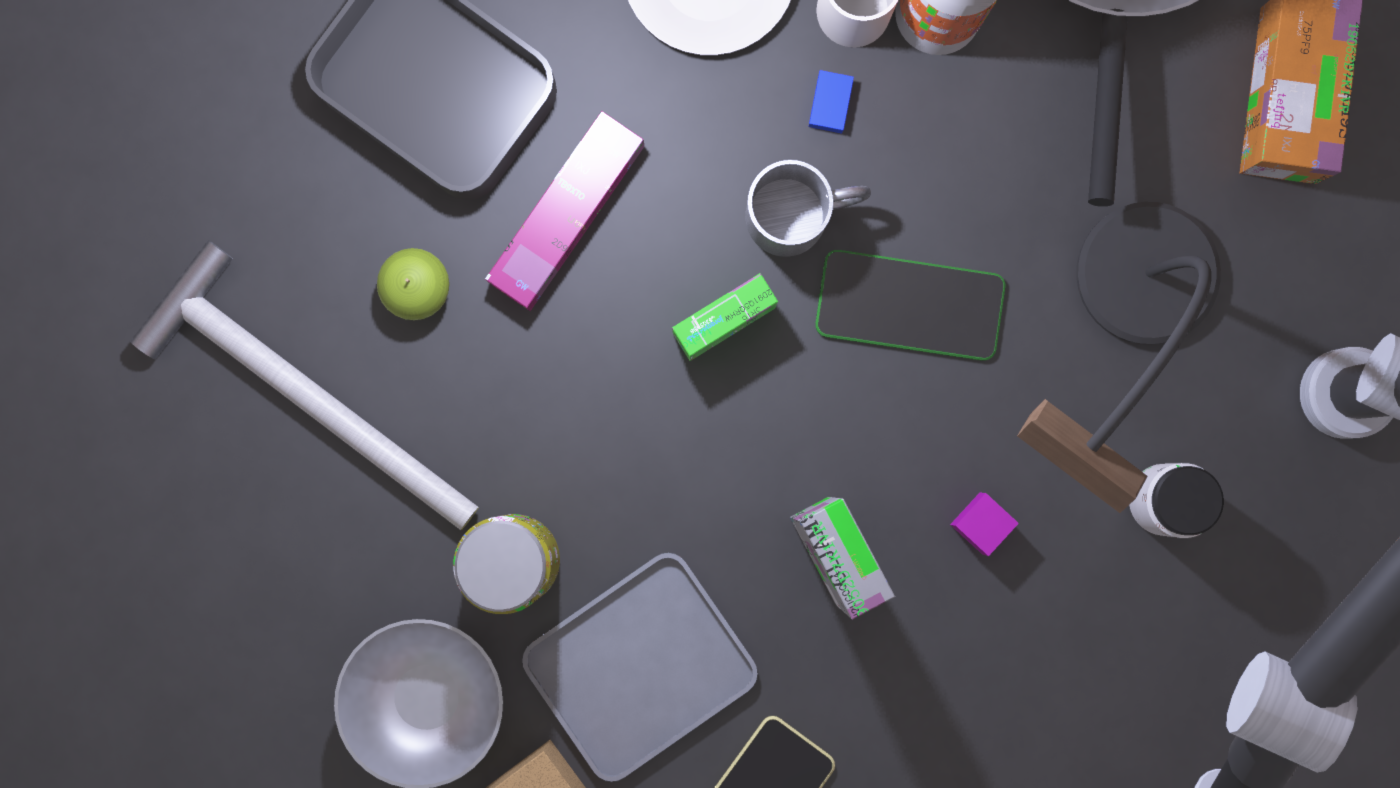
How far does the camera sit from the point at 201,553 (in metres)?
1.765

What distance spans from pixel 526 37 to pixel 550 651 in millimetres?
538

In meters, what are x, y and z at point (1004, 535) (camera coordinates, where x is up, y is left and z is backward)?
(-0.121, -0.259, -1.729)

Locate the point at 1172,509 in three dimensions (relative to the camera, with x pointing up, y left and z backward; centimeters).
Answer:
(-9.5, -39.0, -167.3)

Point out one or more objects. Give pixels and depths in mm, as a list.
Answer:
- box (725, 317): 1703 mm
- bowl (418, 703): 1756 mm

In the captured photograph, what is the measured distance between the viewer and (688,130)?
1.781 m

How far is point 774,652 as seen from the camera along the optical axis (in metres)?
1.762

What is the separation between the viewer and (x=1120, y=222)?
1761 millimetres

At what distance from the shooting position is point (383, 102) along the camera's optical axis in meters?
1.778

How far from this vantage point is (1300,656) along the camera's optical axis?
53.45 inches

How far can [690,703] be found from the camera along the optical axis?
5.765 feet

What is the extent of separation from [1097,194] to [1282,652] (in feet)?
1.418

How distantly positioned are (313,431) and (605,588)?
0.289 m

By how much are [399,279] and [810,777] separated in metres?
0.553

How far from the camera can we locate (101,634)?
69.35 inches
